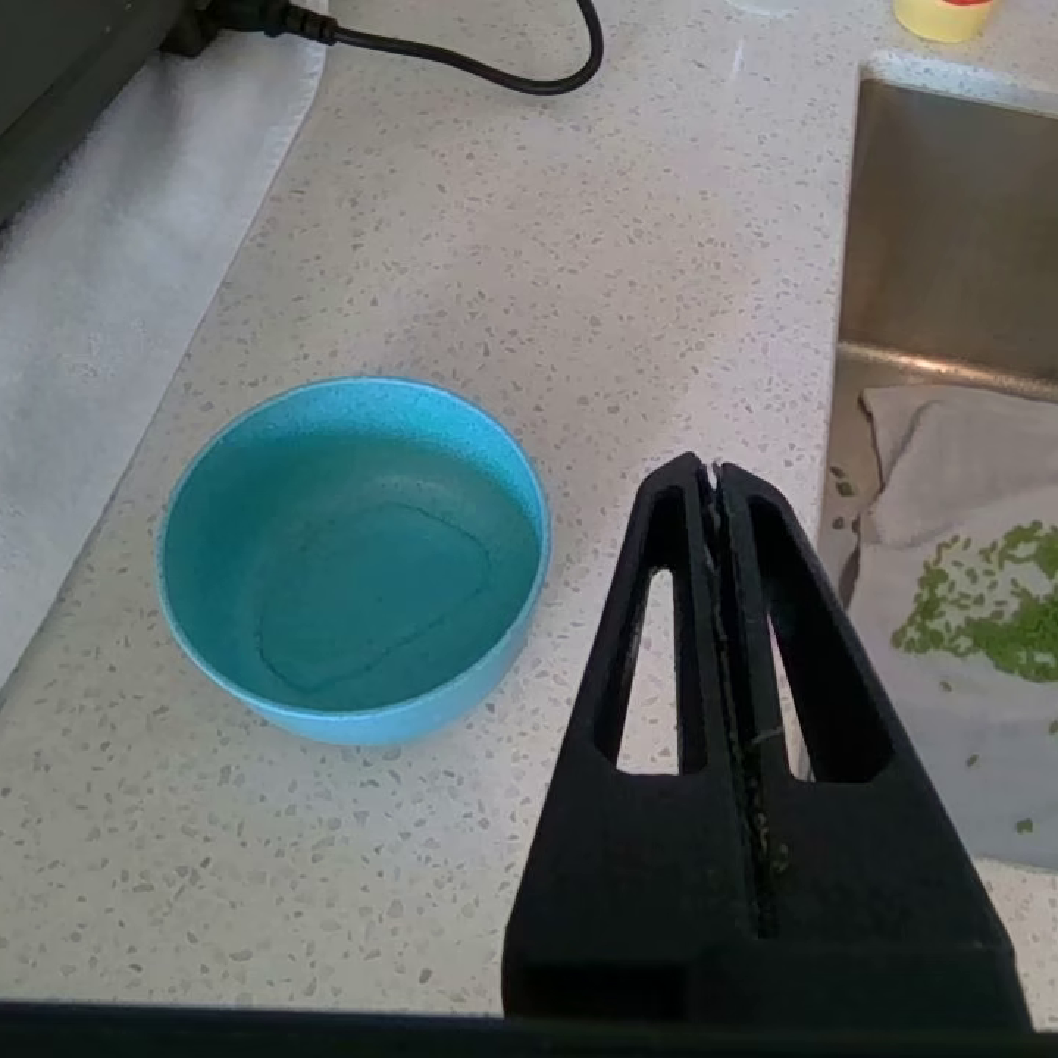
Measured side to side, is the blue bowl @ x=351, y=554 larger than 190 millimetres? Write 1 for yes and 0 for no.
0

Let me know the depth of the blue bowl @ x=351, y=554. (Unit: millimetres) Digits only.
316

